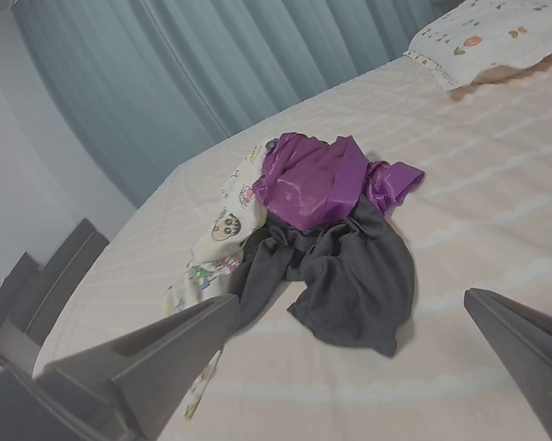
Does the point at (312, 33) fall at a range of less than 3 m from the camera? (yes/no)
yes
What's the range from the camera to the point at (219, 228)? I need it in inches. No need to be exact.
15 in
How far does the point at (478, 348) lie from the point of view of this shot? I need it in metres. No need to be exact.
0.15 m
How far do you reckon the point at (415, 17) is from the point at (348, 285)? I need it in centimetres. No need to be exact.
153 cm
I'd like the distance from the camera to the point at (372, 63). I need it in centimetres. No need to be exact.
116 cm
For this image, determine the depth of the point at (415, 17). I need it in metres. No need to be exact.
0.93 m
